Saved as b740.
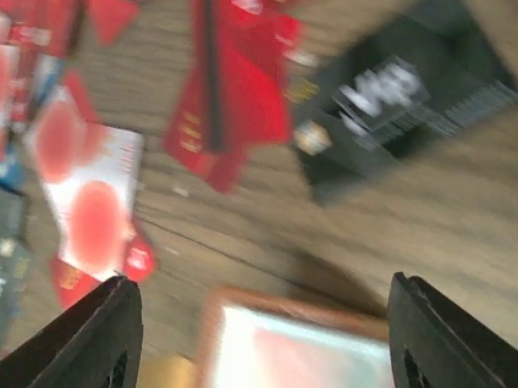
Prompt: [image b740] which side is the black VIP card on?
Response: right

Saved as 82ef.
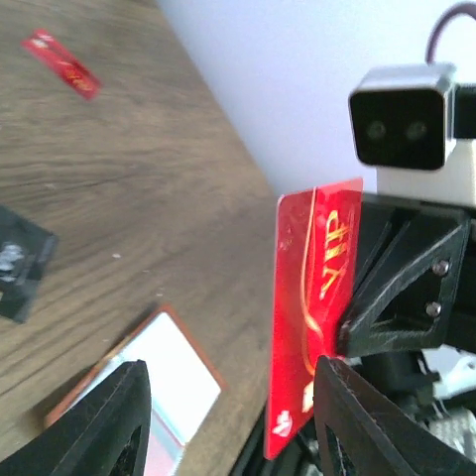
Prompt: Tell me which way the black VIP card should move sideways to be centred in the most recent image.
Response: right

